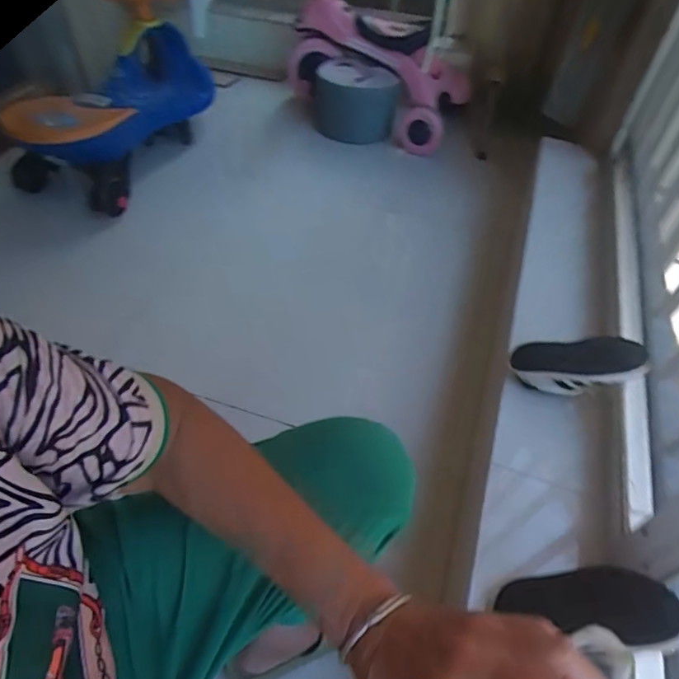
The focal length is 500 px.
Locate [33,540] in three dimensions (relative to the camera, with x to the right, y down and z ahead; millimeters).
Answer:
(-168, 110, 271)

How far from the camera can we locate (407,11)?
1882 millimetres

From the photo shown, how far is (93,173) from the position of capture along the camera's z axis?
1.466 m

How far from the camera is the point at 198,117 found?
174.0cm

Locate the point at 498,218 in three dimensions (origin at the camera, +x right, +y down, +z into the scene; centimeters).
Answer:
(51.7, -38.9, 165.6)

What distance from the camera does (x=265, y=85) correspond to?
209.7cm

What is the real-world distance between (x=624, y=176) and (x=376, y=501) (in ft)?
3.852

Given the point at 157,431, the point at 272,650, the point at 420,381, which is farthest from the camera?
the point at 420,381

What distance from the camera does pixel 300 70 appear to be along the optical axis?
6.159 ft

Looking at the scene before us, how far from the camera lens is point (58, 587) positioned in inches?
11.24

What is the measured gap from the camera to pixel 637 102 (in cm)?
118.1

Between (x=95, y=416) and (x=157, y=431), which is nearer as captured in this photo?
(x=95, y=416)

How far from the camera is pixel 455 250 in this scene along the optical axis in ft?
5.947

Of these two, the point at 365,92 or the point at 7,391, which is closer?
the point at 7,391

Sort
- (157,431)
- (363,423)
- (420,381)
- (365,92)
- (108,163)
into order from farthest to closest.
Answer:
(420,381), (365,92), (108,163), (363,423), (157,431)

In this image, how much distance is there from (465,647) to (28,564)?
23.7cm

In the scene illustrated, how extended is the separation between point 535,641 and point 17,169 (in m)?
1.750

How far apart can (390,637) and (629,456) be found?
0.568m

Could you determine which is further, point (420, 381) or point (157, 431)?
point (420, 381)

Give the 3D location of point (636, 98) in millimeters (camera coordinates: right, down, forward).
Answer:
(689, -557, 1197)

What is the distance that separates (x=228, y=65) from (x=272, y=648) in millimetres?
2185

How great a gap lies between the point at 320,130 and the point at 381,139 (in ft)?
0.798

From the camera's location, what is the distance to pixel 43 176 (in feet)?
4.946
